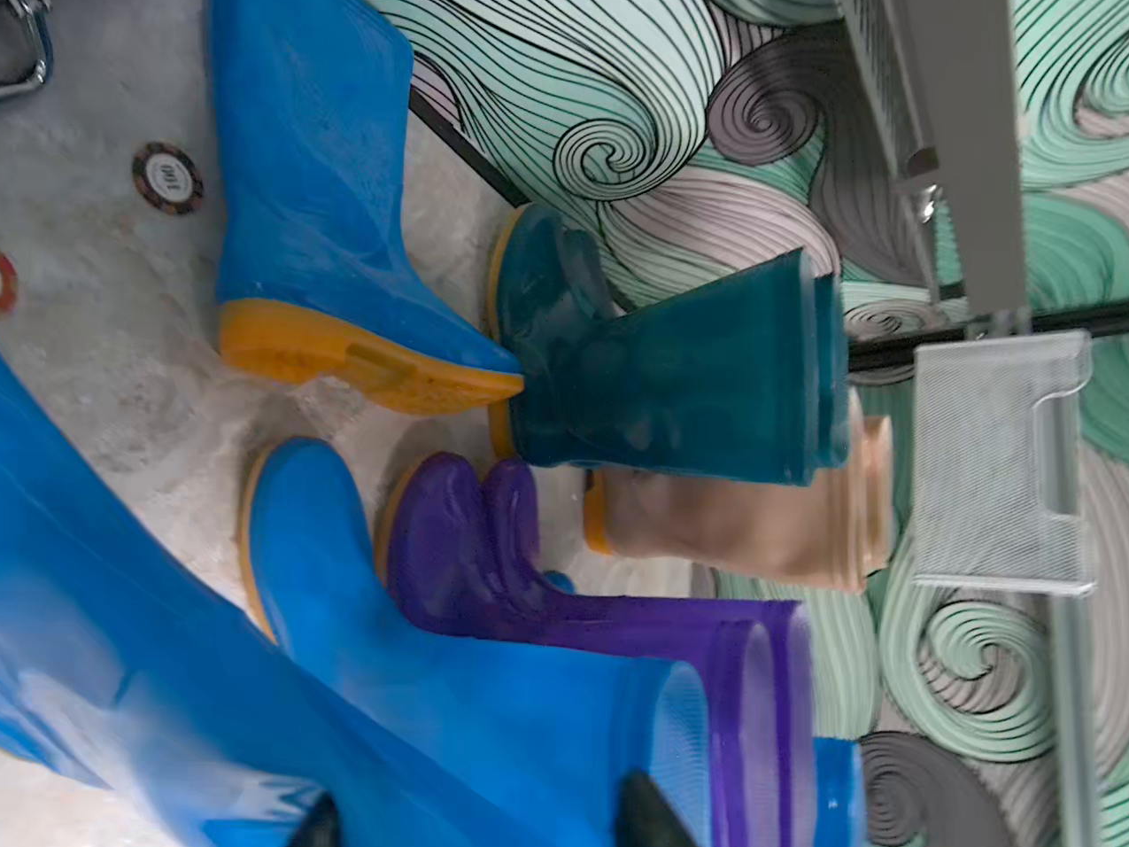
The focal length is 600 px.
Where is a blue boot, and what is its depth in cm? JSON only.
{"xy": [537, 720], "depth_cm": 25.5}
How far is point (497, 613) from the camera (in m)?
0.429
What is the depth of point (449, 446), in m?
0.530
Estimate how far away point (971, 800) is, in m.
0.677
